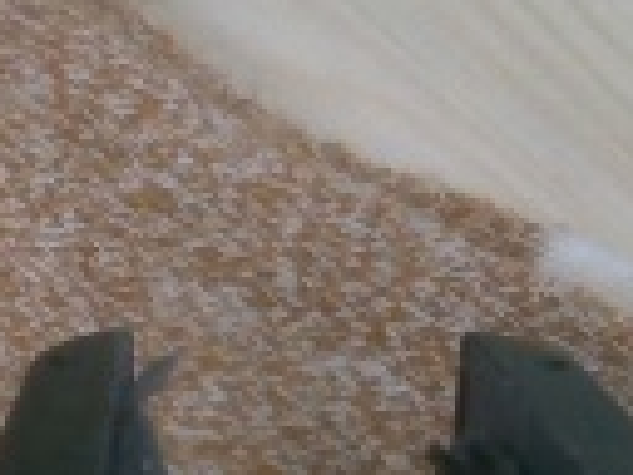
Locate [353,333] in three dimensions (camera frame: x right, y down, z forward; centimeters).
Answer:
(0.5, 1.6, 17.2)

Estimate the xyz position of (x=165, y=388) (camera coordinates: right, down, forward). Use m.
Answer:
(-0.024, 0.024, 0.168)

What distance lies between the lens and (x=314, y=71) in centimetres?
21.7

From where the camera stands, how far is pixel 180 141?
18.7 cm

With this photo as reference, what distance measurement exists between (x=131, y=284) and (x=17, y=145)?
33 millimetres

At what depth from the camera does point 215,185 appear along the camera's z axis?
183 mm

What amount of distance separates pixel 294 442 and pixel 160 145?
57mm

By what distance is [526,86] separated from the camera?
0.215 meters

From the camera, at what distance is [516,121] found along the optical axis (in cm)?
21.2

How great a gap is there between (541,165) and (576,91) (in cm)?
1.8

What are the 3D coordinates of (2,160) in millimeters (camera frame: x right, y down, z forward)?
(-54, -13, 183)

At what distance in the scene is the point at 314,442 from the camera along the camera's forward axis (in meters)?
0.165

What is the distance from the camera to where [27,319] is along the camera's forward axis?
0.173 m

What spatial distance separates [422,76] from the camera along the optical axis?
0.711 feet

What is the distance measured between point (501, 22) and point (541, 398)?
144 millimetres

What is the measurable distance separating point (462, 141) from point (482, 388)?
11.6 centimetres

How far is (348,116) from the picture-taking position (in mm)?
213

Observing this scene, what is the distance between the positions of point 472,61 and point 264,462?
0.312 feet
